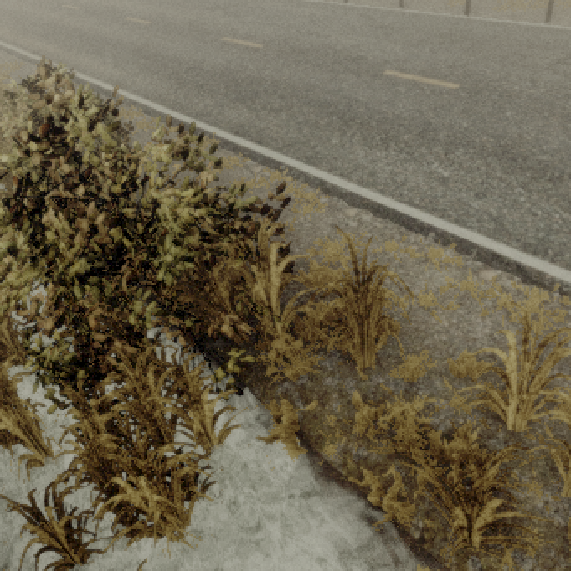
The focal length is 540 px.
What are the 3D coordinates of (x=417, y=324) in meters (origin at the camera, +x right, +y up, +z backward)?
(1.61, -0.46, -7.20)

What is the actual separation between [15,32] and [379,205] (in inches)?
762

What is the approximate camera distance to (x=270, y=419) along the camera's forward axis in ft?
22.0

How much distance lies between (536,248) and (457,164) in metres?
2.17

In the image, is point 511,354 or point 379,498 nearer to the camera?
point 511,354

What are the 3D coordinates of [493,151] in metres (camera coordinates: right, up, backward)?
(3.33, 2.24, -9.28)

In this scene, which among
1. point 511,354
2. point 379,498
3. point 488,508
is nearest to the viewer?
point 488,508

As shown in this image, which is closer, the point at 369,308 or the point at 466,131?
the point at 369,308

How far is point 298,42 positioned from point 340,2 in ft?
12.4

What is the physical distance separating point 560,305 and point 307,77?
784 centimetres

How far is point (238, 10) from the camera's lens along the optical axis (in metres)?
17.1

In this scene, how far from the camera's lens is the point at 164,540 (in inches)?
229

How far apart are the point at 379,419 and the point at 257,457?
163cm

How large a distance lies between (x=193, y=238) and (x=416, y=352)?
3.16m

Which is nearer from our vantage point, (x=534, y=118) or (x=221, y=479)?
(x=221, y=479)

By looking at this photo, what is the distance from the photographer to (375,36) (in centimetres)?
1365

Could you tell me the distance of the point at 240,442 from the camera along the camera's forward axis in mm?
6698

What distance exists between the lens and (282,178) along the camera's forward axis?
32.4 ft

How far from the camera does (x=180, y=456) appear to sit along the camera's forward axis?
4995 mm

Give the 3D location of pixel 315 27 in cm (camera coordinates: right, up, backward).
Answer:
(78, 724, -1478)

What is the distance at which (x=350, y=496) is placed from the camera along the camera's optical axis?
5.97 meters

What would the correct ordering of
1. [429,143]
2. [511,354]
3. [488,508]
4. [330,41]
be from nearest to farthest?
[488,508] → [511,354] → [429,143] → [330,41]

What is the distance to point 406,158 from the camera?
953 cm
